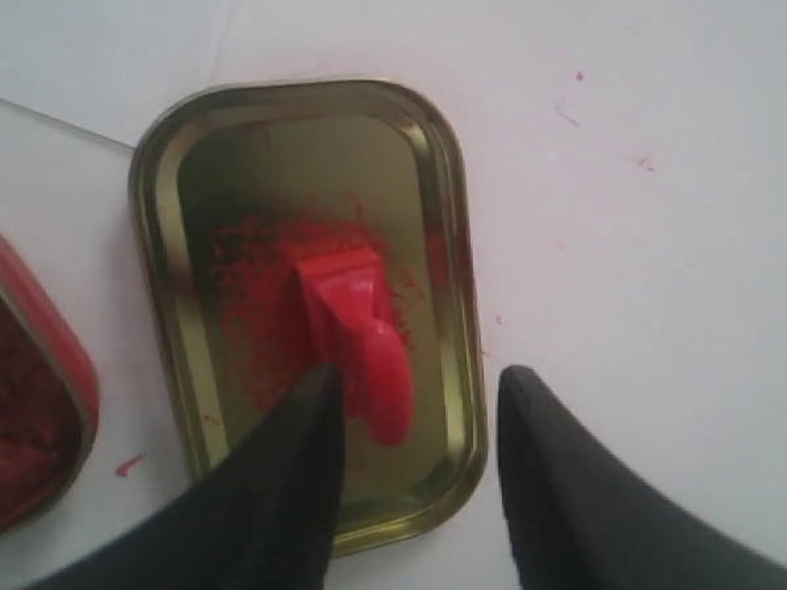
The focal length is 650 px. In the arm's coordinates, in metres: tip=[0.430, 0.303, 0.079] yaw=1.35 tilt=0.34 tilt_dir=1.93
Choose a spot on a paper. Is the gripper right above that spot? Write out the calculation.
Paper: at (97, 57)
Going straight down, the gripper lands at: (341, 333)
Gap right in the picture ≈ -0.061 m
Gap up in the picture ≈ 0.074 m
Picture right, in the arm's axes = (cos(yaw), sin(yaw)) = (cos(1.35), sin(1.35)) = (0.219, 0.976)
Picture up, in the arm's axes = (-sin(yaw), cos(yaw)) = (-0.976, 0.219)
Move = gap right · picture right + gap up · picture up = -0.061 · (0.219, 0.976) + 0.074 · (-0.976, 0.219) = (-0.086, -0.043) m
Goal = tip + move = (0.430, 0.303) + (-0.086, -0.043) = (0.344, 0.260) m
Length of the move = √((-0.086)² + (-0.043)²) = 0.096 m
Lined up (within 0.02 m)? 0.096 ≥ 0.02, so no
